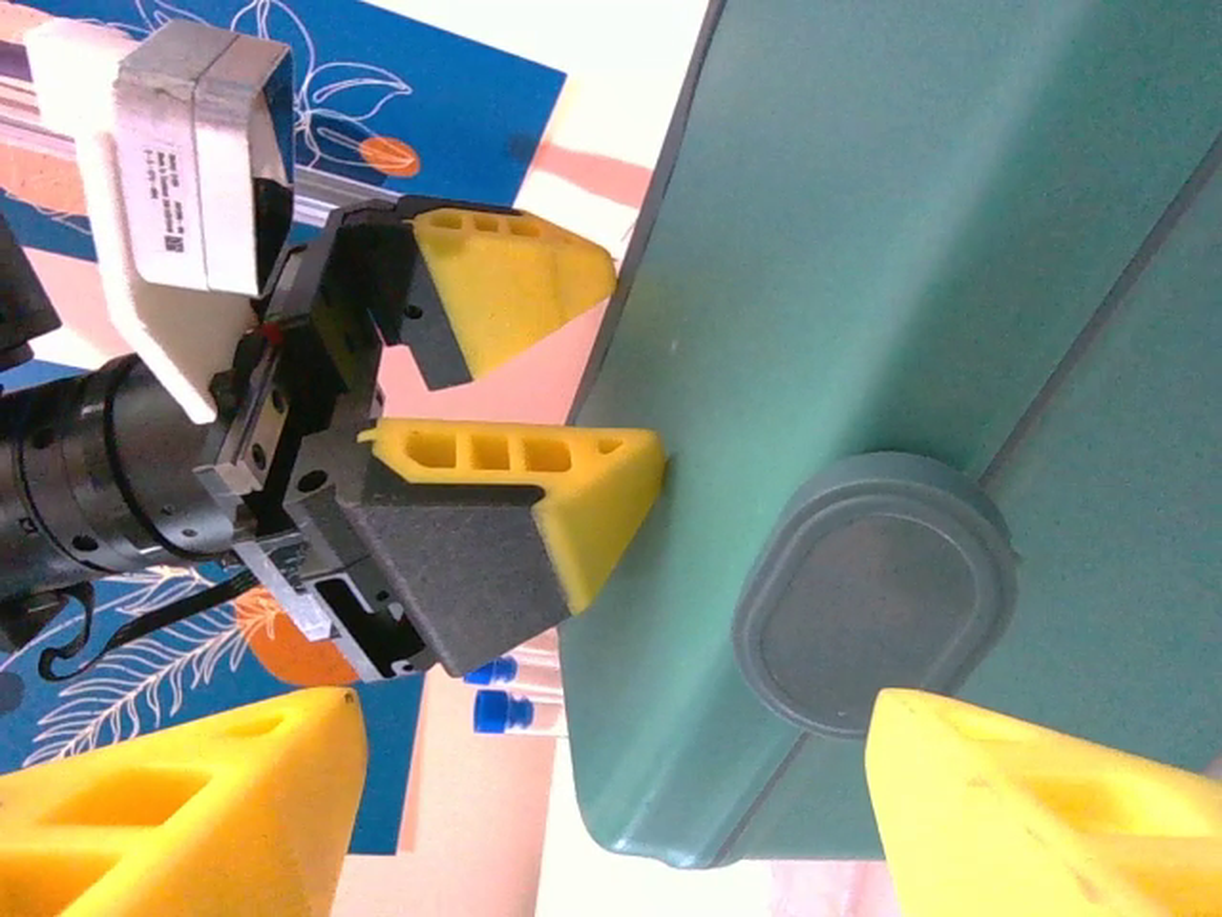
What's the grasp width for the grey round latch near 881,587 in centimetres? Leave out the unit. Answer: 4.1
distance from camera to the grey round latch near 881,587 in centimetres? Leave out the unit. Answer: 11.7
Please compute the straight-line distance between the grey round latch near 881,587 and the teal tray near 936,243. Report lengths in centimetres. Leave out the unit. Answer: 5.2
